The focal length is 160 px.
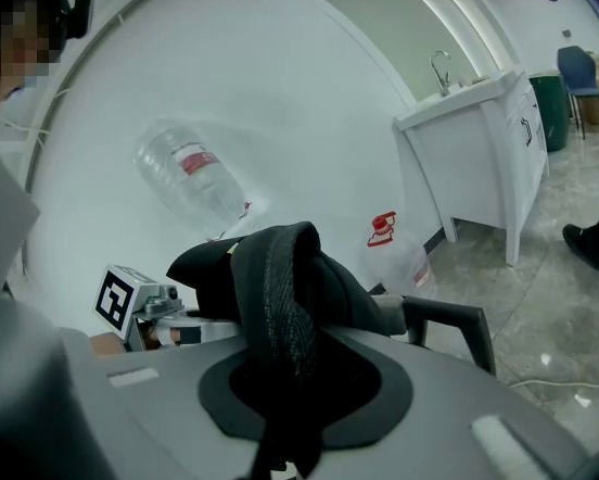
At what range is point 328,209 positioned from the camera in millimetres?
752

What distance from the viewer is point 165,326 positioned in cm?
14.1

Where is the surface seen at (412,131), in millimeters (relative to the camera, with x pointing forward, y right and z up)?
(617, 542, 536)

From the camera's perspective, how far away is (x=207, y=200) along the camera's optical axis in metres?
0.483

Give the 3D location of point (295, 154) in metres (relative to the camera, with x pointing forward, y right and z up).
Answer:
(0.677, -0.020, 0.372)

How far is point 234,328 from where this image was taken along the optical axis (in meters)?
0.159

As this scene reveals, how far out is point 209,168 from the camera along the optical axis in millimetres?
482

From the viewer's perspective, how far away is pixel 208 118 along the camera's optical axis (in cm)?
59.3

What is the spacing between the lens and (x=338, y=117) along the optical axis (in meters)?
0.645

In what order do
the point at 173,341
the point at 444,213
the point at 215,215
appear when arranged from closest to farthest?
the point at 173,341
the point at 215,215
the point at 444,213

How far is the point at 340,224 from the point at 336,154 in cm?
32.5

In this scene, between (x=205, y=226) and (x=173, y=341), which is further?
(x=205, y=226)

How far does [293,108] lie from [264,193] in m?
0.407

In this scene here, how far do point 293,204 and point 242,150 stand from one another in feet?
1.072

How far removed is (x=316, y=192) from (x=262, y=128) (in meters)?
0.370

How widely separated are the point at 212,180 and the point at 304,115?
48.8 cm

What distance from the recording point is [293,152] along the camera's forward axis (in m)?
0.673

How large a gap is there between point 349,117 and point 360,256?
2.271 ft

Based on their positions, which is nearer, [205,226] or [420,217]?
[205,226]

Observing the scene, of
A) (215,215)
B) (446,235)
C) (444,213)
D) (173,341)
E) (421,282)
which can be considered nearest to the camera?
(173,341)

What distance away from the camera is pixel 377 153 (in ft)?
2.303

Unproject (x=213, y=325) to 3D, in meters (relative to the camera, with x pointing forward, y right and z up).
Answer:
(0.151, -0.091, -0.088)

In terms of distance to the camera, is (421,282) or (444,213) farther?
(444,213)
